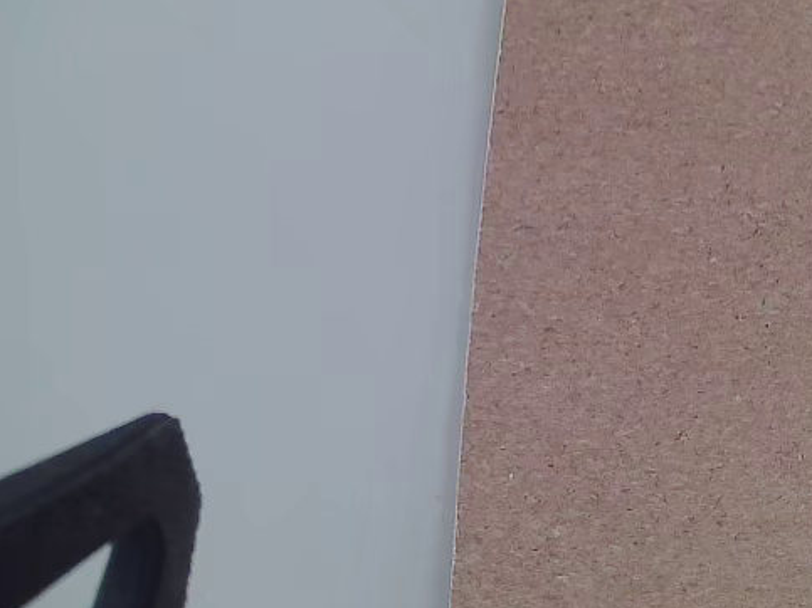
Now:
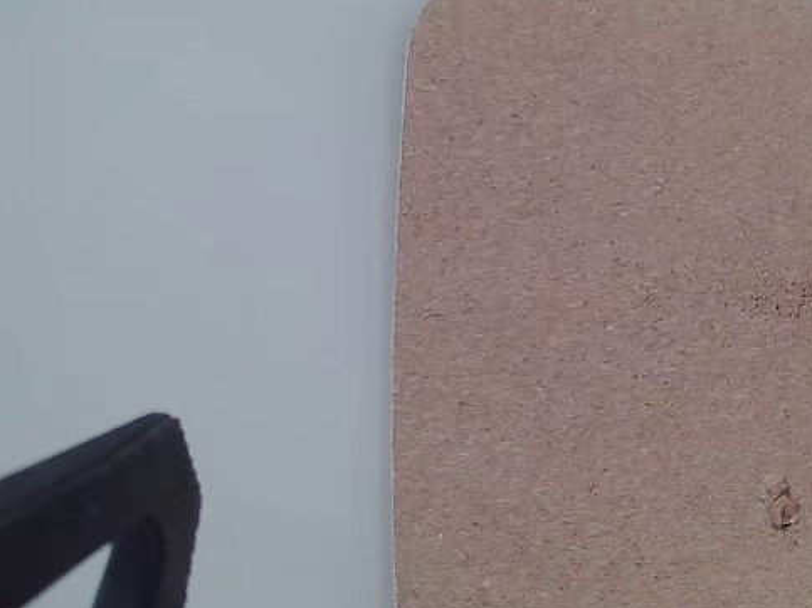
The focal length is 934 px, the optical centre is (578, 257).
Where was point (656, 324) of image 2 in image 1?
[763, 261]
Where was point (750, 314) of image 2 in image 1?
out of view
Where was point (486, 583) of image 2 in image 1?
[556, 532]
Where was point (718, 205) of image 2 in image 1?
out of view
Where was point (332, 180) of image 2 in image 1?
[419, 66]
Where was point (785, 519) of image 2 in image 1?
out of view
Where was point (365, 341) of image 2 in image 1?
[443, 251]
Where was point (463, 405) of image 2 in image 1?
[548, 332]
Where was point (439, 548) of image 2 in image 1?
[507, 491]
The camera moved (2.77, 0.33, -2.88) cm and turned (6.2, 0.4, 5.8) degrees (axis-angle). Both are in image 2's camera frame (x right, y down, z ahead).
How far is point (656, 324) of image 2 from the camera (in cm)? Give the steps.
In image 1: (763, 261)
Lens distortion: small
Without the rotation = (763, 261) rotated by (-6.2, -0.4, -5.8) degrees = (762, 344)
Shift in x = 762 - 656 = 106 px
Pixels from centre = 762 - 578 = 184 px
Depth = (focal length * move right - pixels from centre * move ahead) / shift = (934 * 2.77 - 184 * (-2.88)) / 106 = (2587.18 - (-529.92)) / 106 = 3117.1 / 106 = 29.4 cm
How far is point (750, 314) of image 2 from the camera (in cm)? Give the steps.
In image 1: out of view, so can't triangulate
Depth: about 29.6 cm
